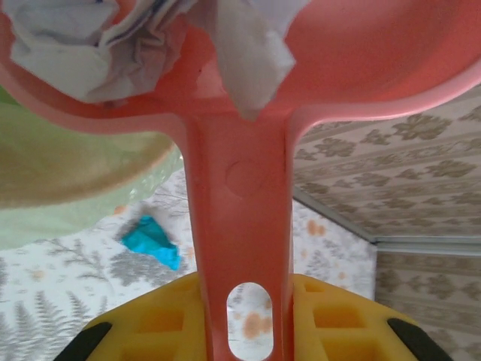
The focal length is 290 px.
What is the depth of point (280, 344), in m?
0.076
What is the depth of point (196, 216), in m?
0.071
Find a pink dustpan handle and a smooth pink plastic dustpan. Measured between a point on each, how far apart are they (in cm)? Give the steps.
Pink dustpan handle: at (237, 158), depth: about 6.9 cm
Smooth pink plastic dustpan: at (379, 59), depth: about 9.0 cm
Gap across the image: about 5.4 cm
Depth gap = 9.0 - 6.9 = 2.1 cm
Total distance = sqrt(gap across the image^2 + depth gap^2) = sqrt(5.4^2 + 2.1^2) = 5.8 cm
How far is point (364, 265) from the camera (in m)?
0.845
